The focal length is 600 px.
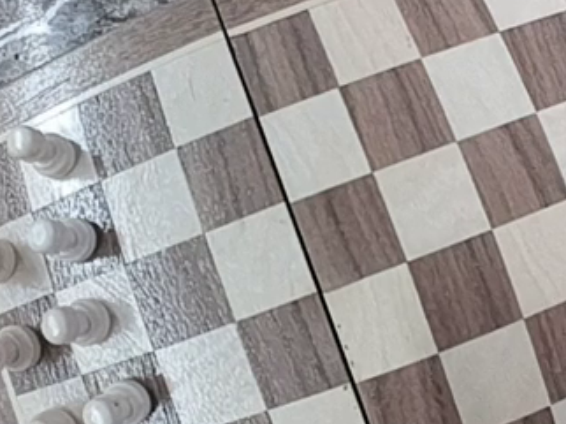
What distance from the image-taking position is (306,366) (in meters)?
0.187

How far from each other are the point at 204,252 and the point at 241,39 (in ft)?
0.241

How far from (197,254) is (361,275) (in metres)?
0.053

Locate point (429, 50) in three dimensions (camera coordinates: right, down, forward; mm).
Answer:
(49, -54, 194)

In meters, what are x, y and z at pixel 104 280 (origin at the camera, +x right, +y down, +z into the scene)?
(-0.061, 0.023, 0.199)

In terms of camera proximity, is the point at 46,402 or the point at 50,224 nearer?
the point at 50,224

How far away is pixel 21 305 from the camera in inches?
7.99

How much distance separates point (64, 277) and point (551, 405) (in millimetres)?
171

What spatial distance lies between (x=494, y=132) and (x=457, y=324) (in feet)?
0.207

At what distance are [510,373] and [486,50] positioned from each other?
107 millimetres

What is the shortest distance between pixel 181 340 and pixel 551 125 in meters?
0.142

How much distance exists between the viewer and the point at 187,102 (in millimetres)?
202

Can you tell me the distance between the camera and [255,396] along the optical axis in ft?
0.617

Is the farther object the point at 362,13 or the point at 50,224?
the point at 362,13

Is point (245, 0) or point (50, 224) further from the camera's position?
point (245, 0)

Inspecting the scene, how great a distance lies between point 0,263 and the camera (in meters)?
0.196

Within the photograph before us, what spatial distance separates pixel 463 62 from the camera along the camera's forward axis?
192 millimetres

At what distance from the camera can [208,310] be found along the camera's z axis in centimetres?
19.3

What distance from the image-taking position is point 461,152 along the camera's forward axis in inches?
7.43

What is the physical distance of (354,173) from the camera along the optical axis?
7.56 inches

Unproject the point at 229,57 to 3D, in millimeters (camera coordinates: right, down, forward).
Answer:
(-18, -53, 202)
